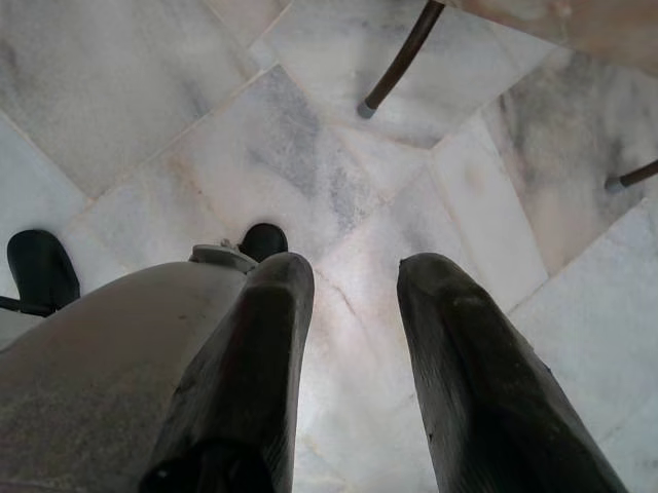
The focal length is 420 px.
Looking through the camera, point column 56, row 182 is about 0.58 m away.
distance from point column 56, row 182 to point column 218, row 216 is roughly 0.23 m
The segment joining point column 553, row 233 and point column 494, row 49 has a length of 0.33 m.
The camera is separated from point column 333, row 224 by 0.66 m.
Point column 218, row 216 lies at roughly 0.63 m from the camera.
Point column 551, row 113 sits 0.72 m from the camera.
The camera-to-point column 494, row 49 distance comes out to 0.69 m.
